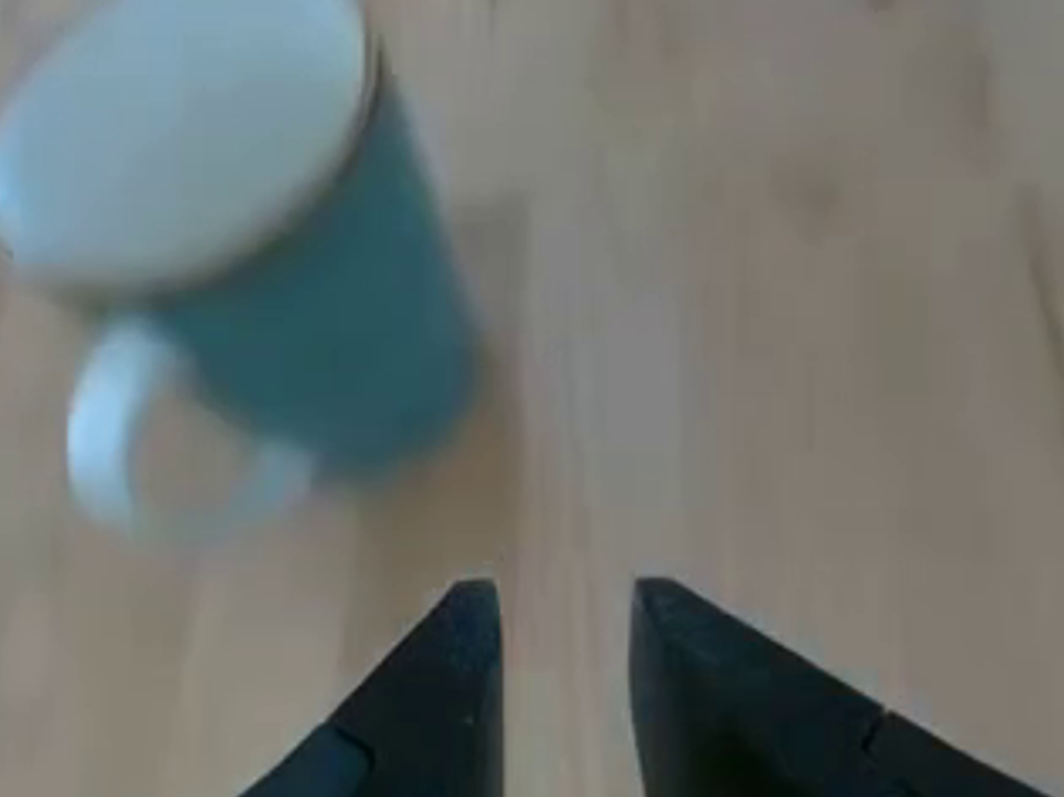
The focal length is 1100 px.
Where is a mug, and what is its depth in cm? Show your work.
Location: (211, 190)
Edge pixels: (74, 294), (424, 178)
Size in pixels = √((424 − 74)² + (294 − 178)²) = 369 px
Real size ≈ 8.0 cm
Distance from the camera = focal length × real size / size in pixels = 1100 × 8.0 / 369 = 23.8 cm
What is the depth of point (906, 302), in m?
0.295
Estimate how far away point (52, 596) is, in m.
0.329
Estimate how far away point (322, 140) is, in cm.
21.8
